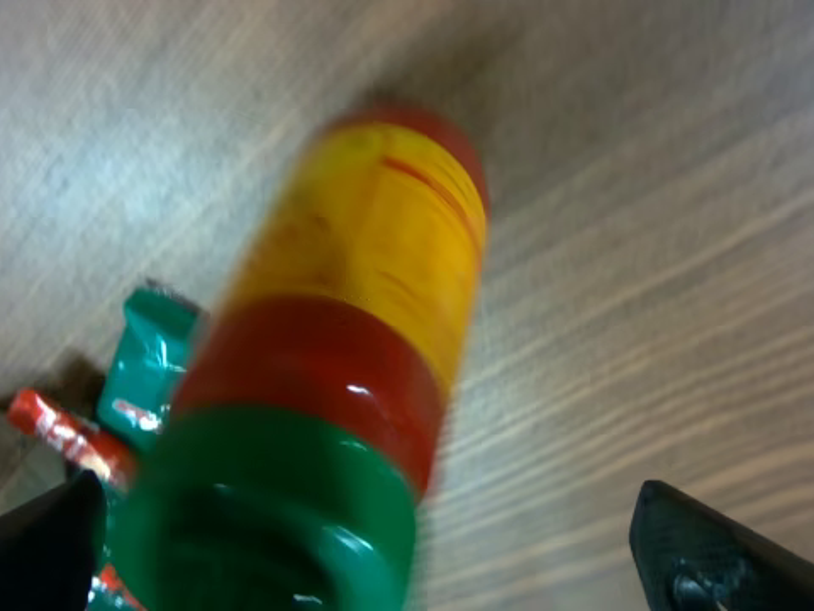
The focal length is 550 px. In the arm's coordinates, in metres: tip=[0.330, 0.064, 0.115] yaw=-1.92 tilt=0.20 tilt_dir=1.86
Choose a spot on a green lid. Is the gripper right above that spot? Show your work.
Green lid: at (265, 516)
Going straight down, the gripper lands at: (366, 506)
Error right in the picture ≈ -0.014 m
Error up in the picture ≈ 0.011 m
Picture right, in the arm's axes = (cos(yaw), sin(yaw)) = (cos(-1.92), sin(-1.92)) = (-0.342, -0.940)
Picture up, in the arm's axes = (-sin(yaw), cos(yaw)) = (0.940, -0.342)
Move = error right × picture right + error up × picture up = -0.014 × (-0.342, -0.940) + 0.011 × (0.940, -0.342) = (0.015, 0.009) m
New position = tip + move = (0.330, 0.064) + (0.015, 0.009) = (0.345, 0.073) m
Distance to move = √(0.015² + 0.009²) = 0.017 m
Lined up (within 0.02 m)? 0.017 < 0.02, so yes
